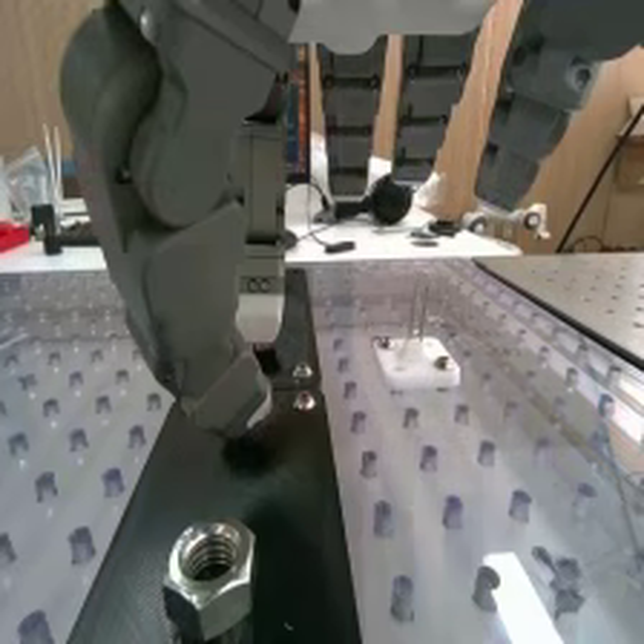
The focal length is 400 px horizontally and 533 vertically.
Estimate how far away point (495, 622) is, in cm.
10.2
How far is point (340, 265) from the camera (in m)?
0.41
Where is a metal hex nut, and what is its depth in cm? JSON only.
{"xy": [191, 596], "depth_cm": 7.8}
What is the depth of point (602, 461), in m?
0.15
